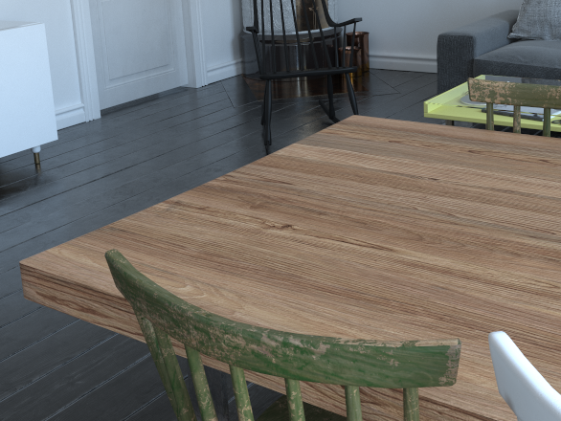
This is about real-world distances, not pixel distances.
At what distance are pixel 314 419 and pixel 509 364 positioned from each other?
2.18ft

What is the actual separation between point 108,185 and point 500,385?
3.34 m

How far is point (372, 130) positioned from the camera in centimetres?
194

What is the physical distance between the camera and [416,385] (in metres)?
0.84

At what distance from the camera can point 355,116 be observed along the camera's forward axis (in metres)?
2.06

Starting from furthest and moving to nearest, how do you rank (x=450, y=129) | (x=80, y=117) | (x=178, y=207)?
1. (x=80, y=117)
2. (x=450, y=129)
3. (x=178, y=207)

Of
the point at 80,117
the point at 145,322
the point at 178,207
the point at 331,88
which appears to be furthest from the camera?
the point at 80,117

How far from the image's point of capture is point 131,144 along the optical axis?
4.61 m

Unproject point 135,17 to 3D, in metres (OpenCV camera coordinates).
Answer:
(-0.96, -1.27, 5.45)

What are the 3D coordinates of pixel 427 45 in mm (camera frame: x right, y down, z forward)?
(1052, -1180, 5979)

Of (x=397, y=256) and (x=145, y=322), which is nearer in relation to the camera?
(x=145, y=322)

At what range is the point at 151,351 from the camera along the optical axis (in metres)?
1.08

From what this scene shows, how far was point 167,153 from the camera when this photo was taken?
14.5ft

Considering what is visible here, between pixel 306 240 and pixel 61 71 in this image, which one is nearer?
pixel 306 240

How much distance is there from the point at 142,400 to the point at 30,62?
2.38 m

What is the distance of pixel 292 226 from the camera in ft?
4.65

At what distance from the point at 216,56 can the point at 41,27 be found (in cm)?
214

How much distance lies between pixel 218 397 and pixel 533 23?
12.6 ft

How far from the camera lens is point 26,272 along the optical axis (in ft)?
4.30

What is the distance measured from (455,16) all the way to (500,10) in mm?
325

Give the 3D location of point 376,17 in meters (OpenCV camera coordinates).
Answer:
(0.71, -1.42, 6.14)

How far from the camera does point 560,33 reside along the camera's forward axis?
4.70m

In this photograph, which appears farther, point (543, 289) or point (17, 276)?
point (17, 276)
